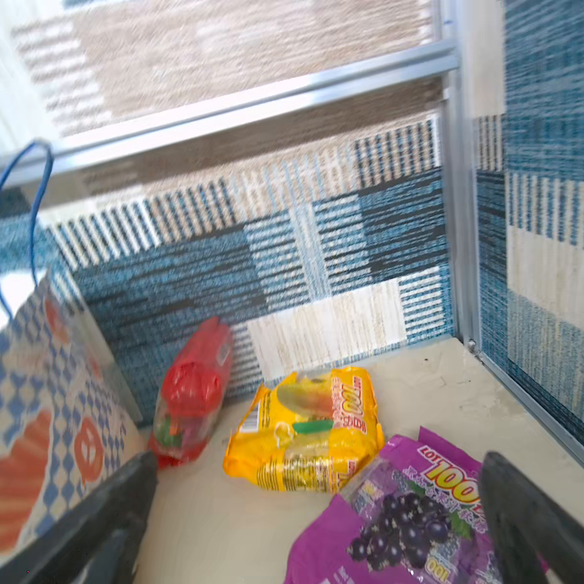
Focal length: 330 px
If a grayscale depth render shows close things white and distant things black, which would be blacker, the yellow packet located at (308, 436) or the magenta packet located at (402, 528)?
The yellow packet.
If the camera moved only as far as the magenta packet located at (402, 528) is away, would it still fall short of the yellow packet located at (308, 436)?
Yes.
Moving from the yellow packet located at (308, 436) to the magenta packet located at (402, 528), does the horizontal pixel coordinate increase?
Yes.
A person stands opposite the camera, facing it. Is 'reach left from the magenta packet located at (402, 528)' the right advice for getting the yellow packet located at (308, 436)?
No.
